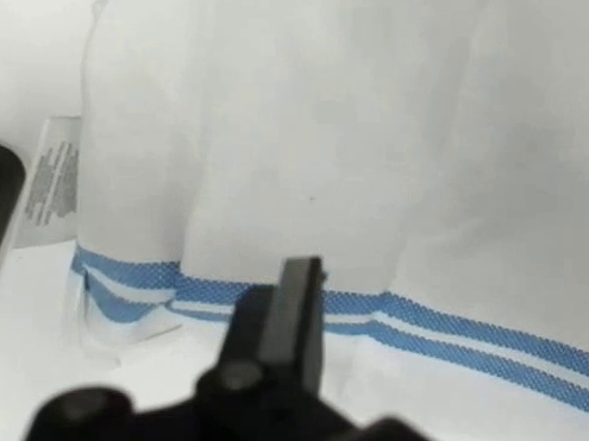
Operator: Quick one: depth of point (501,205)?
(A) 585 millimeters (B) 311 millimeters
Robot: B
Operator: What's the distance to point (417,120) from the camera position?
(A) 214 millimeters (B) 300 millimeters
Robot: B
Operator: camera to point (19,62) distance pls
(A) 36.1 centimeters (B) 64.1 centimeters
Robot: A
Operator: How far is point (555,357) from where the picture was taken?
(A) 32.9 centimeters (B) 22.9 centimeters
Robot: A
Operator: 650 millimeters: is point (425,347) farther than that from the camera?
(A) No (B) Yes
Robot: A
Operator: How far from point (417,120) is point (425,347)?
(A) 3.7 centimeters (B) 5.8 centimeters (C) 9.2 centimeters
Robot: C
